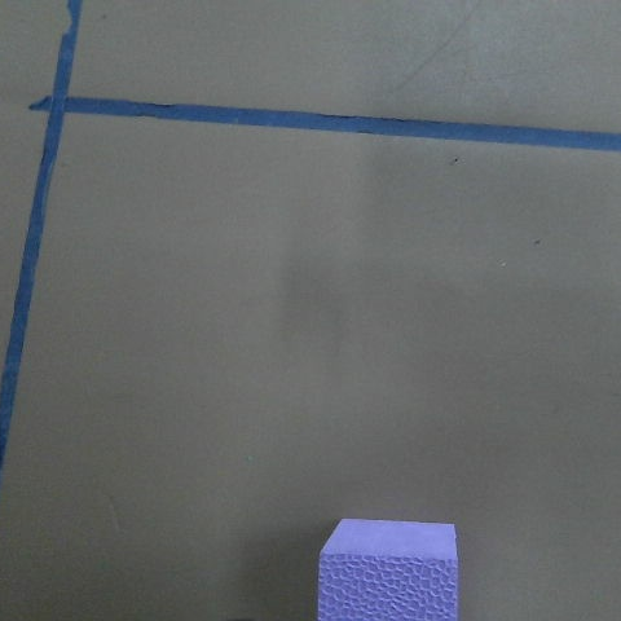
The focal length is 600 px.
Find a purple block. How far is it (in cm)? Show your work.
Pixel: (384, 569)
Endpoints: (320, 569), (457, 569)
Size in pixels = 457 − 320 = 137 px
Physical size ≈ 6.0 cm
Distance = focal length × physical size / size in pixels = 600 × 6.0 / 137 = 26.3 cm
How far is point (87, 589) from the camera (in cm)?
33.1
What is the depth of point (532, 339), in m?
0.325
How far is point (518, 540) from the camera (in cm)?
31.5
